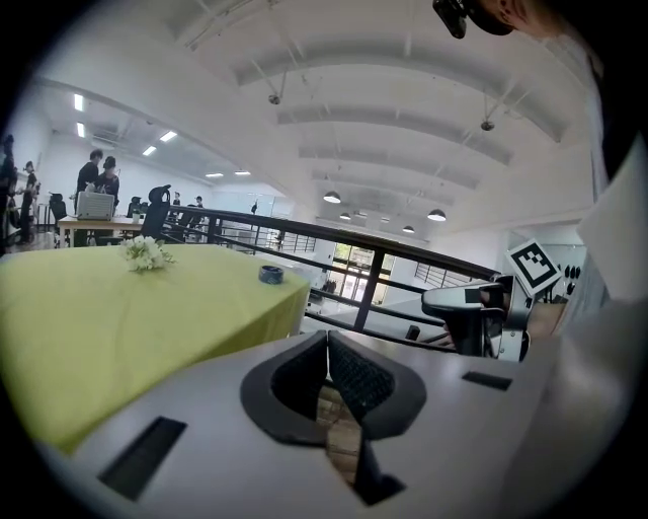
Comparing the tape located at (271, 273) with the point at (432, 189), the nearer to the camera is the tape located at (271, 273).
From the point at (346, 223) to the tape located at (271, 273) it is 23.8 ft.
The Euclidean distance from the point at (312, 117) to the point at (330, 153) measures 4.6 ft.
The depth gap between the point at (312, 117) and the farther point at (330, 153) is 4.3 ft.
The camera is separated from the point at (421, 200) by 16.1 ft.
